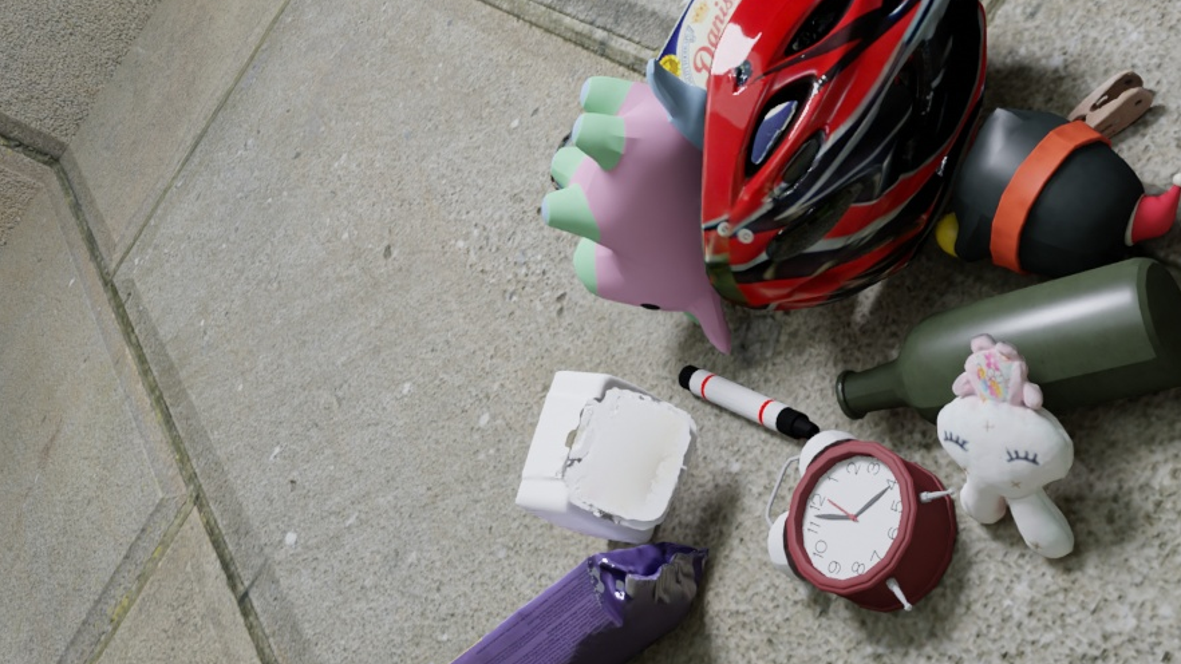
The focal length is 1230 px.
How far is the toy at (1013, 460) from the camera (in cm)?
66.3
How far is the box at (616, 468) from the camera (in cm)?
85.6
